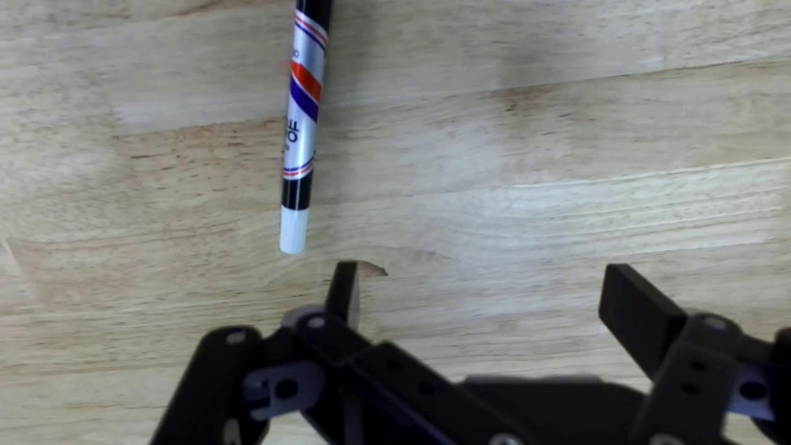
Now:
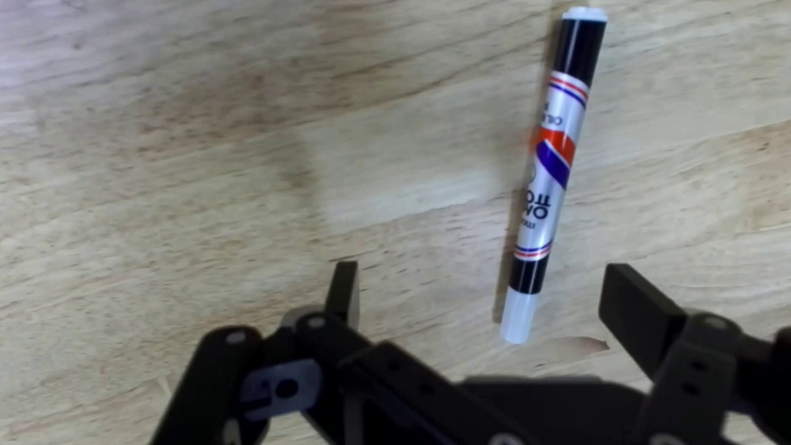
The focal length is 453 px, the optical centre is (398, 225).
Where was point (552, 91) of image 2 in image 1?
[296, 29]
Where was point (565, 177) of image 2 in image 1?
[313, 109]
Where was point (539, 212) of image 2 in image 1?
[291, 136]
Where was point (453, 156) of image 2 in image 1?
[226, 77]
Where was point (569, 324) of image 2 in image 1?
[350, 247]
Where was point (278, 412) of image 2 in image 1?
on the gripper
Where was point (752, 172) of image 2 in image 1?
[503, 130]
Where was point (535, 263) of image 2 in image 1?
[297, 182]
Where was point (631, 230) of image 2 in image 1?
[395, 168]
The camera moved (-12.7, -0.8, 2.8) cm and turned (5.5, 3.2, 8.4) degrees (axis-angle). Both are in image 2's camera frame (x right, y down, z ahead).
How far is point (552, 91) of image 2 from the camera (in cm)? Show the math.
Match in image 1: (296, 29)
Lens distortion: small
With the camera's turn undone = (296, 29) rotated by (-5.5, -3.2, -8.4) degrees = (249, 94)
Disparity in x = 249 - 552 = -303 px
Pixels from centre = 249 - 398 = -149 px
Depth = (focal length × move right - pixels from centre × move ahead) / disparity = (453 × (-12.7) - (-149) × 2.8) / (-303) = (-5753.1 - (-417.2)) / (-303) = -5335.9 / (-303) = 17.6 cm
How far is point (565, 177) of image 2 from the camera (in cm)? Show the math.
Match in image 1: (313, 109)
Lens distortion: small
With the camera's turn undone = (313, 109) rotated by (-5.5, -3.2, -8.4) degrees = (276, 168)
Disparity in x = 276 - 565 = -289 px
Pixels from centre = 276 - 398 = -122 px
Depth = (focal length × move right - pixels from centre × move ahead) / disparity = (453 × (-12.7) - (-122) × 2.8) / (-289) = (-5753.1 - (-341.6)) / (-289) = -5411.5 / (-289) = 18.7 cm
